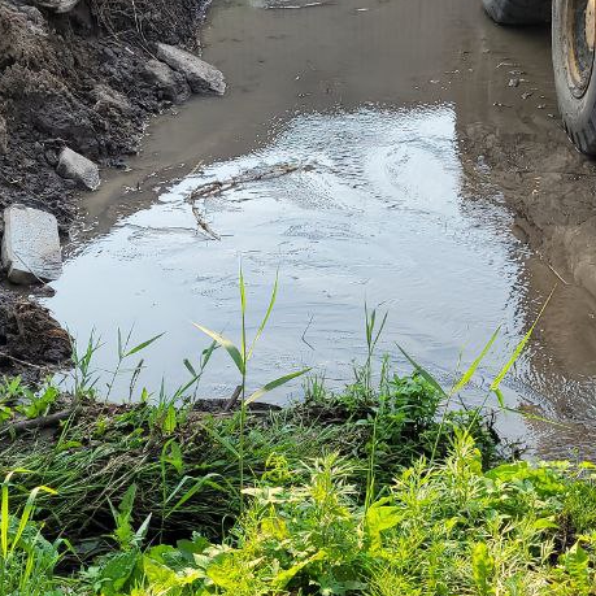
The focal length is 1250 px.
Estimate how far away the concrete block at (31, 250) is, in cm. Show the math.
Edges: (30, 207), (30, 284)
Actual size ≈ 31.6 cm
Size in pixels = 284 − 207 = 77 px
Distance from the camera = focal length × actual size ÷ size in pixels = 1250 × 31.6 ÷ 77 = 513.0 cm
